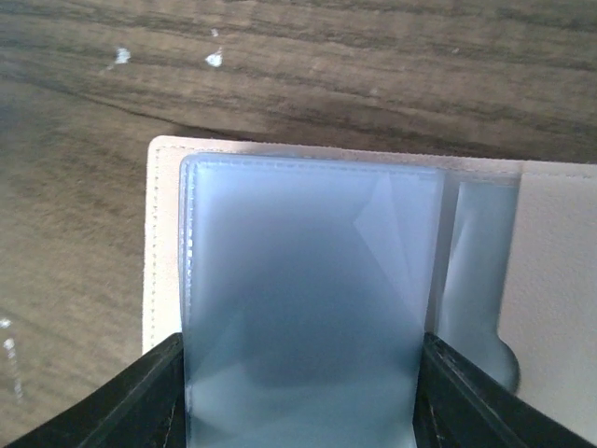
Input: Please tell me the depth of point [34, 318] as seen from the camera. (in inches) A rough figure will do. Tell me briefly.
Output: The distance from the camera to point [34, 318] is 5 inches.
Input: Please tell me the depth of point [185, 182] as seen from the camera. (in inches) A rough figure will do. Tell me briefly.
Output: The distance from the camera to point [185, 182] is 3 inches.
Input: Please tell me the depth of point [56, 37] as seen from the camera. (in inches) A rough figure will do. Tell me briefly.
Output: The distance from the camera to point [56, 37] is 5 inches.
